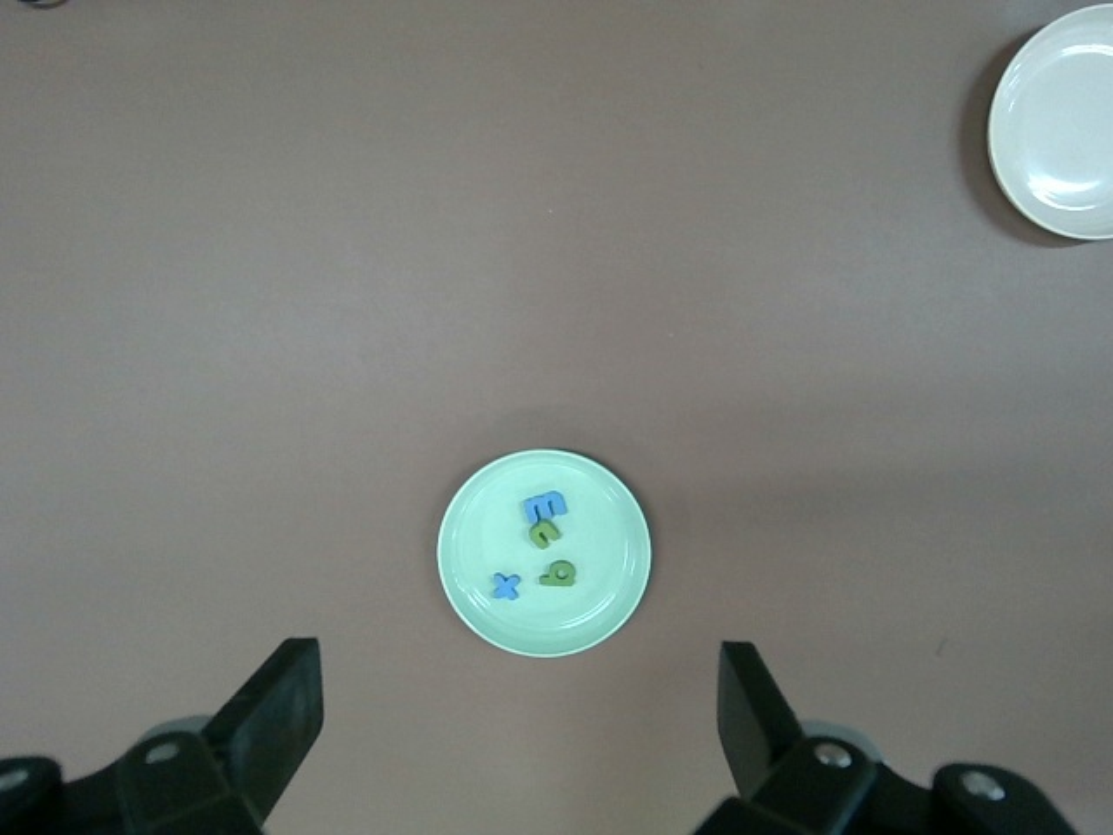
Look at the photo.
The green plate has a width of 19.8 cm.
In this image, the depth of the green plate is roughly 65.8 cm.
